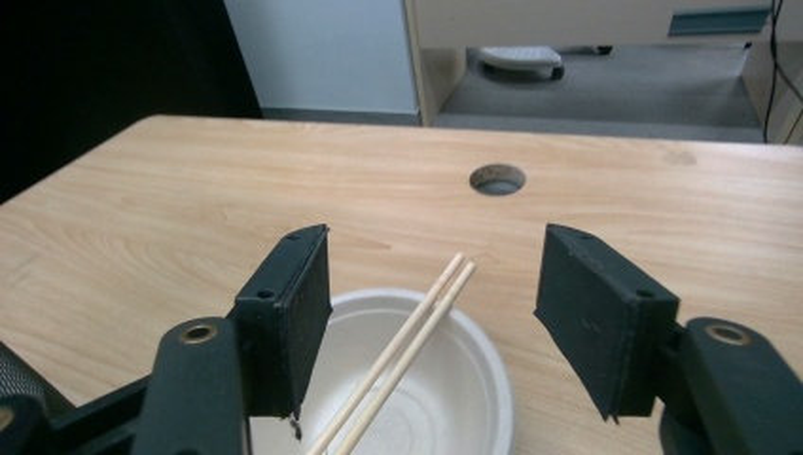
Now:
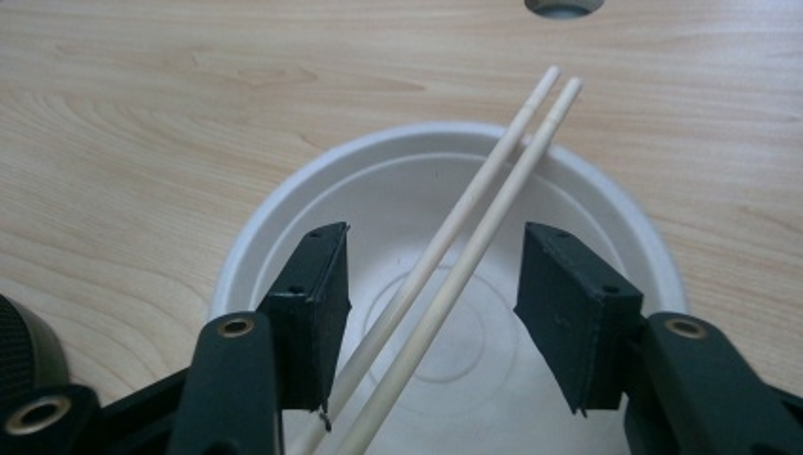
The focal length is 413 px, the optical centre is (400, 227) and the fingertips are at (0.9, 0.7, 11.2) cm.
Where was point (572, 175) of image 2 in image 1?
[462, 329]
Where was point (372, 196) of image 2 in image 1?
[338, 336]
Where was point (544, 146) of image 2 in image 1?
[446, 309]
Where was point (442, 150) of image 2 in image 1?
[385, 307]
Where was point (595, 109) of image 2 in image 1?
[509, 268]
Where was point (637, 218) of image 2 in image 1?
[496, 364]
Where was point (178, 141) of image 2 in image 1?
[207, 281]
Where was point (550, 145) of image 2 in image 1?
[450, 308]
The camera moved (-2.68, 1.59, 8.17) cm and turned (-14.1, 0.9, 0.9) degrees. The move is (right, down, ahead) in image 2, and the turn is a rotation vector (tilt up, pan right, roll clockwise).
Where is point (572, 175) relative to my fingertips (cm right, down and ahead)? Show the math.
In image 1: (462, 329)
Lens distortion: small
Without the rotation = (462, 329) rotated by (14.1, -0.9, -0.9) degrees = (454, 224)
Shift in x = 454 - 572 = -118 px
Pixels from centre = 454 - 400 = 54 px
Depth = (focal length * move right - pixels from centre * move ahead) / shift = (413 * (-2.68) - 54 * 8.17) / (-118) = (-1106.84 - 441.18) / (-118) = -1548.02 / (-118) = 13.1 cm
Right of the camera = (x - centre x) * depth / focal length = (572 - 400) * 13.1 / 413 = 5.5 cm
Down from the camera = (y - centre y) * depth / focal length = (175 - 227) * 13.1 / 413 = -1.6 cm
From the fingertips = (right, down, depth) - fingertips = (5.5, -1.6, 13.1) - (0.9, 0.7, 11.2) = (4.6, -2.3, 1.9) cm
Between the fingers? no
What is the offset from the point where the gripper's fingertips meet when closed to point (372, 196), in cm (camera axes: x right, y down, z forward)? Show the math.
In image 1: (338, 336)
Lens distortion: small
Without the rotation = (338, 336) rotated by (14.1, -0.9, -0.9) degrees = (334, 233)
Shift in x = 334 - 372 = -38 px
Pixels from centre = 334 - 400 = -66 px
Depth = (focal length * move right - pixels from centre * move ahead) / shift = (413 * (-2.68) - (-66) * 8.17) / (-38) = (-1106.84 - (-539.22)) / (-38) = -567.62 / (-38) = 14.9 cm
Right of the camera = (x - centre x) * depth / focal length = (372 - 400) * 14.9 / 413 = -1.0 cm
Down from the camera = (y - centre y) * depth / focal length = (196 - 227) * 14.9 / 413 = -1.1 cm
From the fingertips = (right, down, depth) - fingertips = (-1.0, -1.1, 14.9) - (0.9, 0.7, 11.2) = (-1.9, -1.8, 3.7) cm
Between the fingers? no
